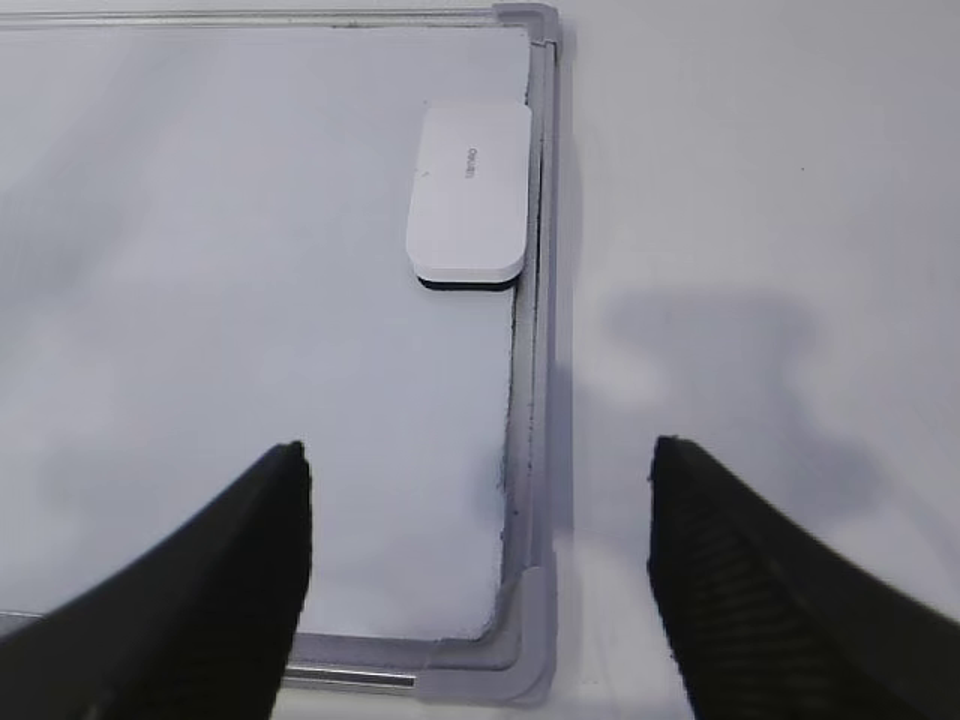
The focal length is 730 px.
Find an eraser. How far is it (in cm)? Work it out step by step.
Pixel: (473, 189)
Opposite edges: (411, 190), (528, 194)
Size in the image = sqrt((528 - 411)^2 + (194 - 190)^2) = 117 px
Real size: about 6.2 cm
Distance from the camera = focal length * real size / size in the image = 730 * 6.2 / 117 = 38.7 cm
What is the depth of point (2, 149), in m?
0.464
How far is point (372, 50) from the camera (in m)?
0.510
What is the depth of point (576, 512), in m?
0.322
